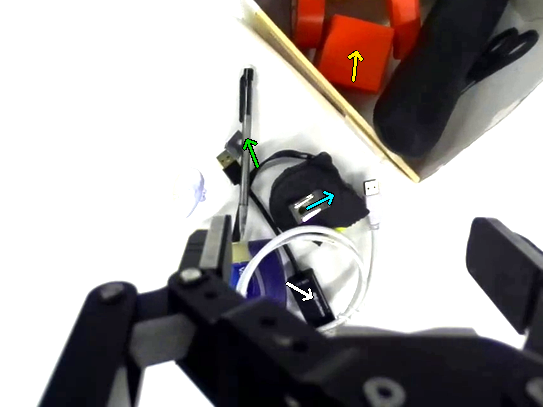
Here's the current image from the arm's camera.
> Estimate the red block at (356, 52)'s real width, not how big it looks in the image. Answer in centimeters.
About 5 cm, judging by the image.
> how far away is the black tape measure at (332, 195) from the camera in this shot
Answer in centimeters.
Approximately 37 cm.
